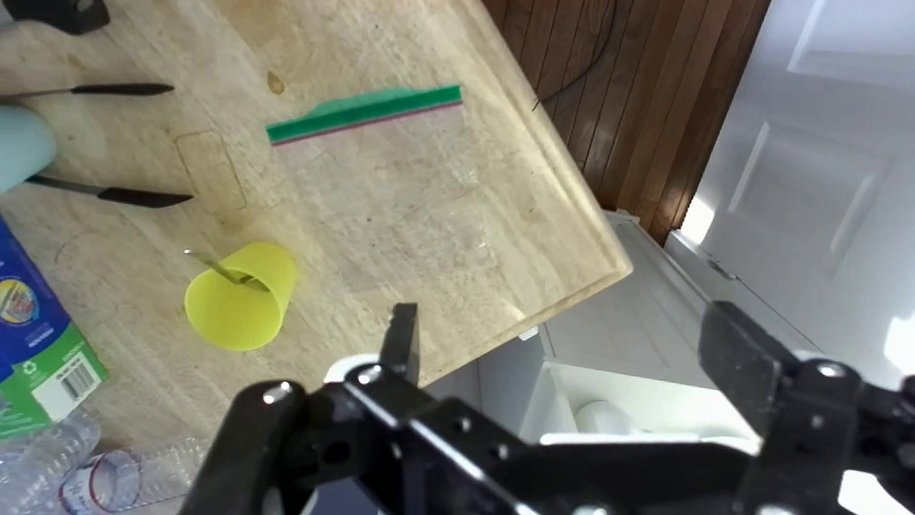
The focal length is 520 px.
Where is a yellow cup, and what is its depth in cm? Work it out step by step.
Pixel: (244, 307)
Endpoints: (222, 260), (273, 338)
Apparent size = √((273 - 222)² + (338 - 260)²) = 93 px
True size ≈ 7.6 cm
Depth = focal length × true size / apparent size = 520 × 7.6 / 93 = 42.5 cm
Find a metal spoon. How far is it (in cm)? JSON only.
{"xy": [221, 269], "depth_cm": 40.1}
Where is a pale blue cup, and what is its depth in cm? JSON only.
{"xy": [22, 146], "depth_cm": 40.1}
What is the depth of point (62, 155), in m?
0.449
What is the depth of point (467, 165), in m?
0.458
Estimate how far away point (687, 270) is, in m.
1.340
